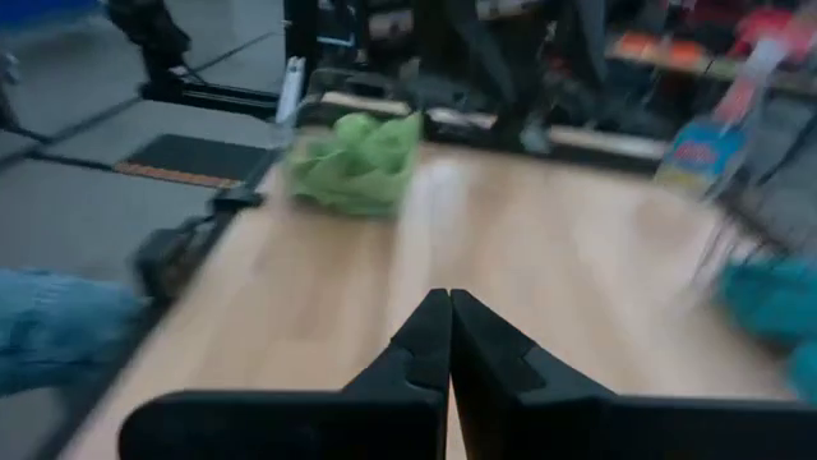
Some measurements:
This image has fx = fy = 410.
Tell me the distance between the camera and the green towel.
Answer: around 46.6 centimeters
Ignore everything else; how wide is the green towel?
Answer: around 14.6 centimeters
